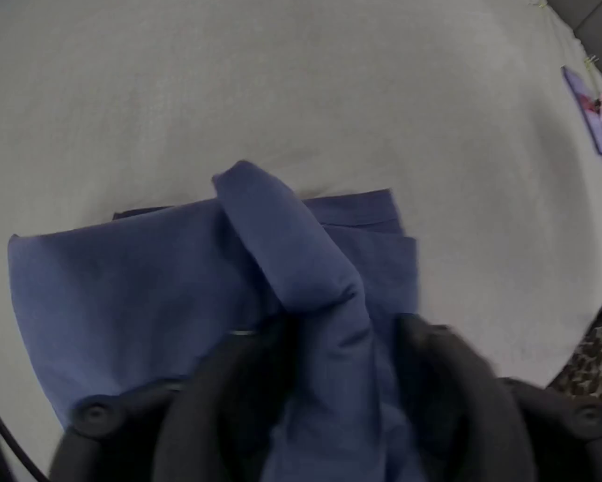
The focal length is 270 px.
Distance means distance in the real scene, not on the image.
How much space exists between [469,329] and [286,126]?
0.615ft

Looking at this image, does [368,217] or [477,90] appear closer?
[368,217]

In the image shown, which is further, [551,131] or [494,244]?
[551,131]

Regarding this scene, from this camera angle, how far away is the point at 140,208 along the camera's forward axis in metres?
0.146

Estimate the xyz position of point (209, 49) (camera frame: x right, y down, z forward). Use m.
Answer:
(-0.081, -0.148, 0.169)

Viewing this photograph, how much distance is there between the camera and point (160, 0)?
0.581ft

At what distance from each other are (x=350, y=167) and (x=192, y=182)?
9.9cm

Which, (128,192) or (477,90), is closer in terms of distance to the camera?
(128,192)

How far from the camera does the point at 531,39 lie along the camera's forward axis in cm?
21.6

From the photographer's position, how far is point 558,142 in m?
0.190

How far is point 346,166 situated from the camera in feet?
0.532

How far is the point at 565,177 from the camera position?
184 millimetres

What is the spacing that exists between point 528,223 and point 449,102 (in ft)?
0.421

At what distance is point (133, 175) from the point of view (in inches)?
5.84

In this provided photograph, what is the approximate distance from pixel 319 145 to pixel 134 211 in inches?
4.93

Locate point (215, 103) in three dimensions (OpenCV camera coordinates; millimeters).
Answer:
(-62, -91, 161)

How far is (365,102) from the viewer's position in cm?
17.2

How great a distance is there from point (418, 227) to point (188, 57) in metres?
0.216

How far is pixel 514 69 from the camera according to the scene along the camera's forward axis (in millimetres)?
199

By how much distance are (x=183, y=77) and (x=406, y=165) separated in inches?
7.02

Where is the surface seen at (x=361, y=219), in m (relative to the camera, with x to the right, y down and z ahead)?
(0.036, -0.013, 0.153)
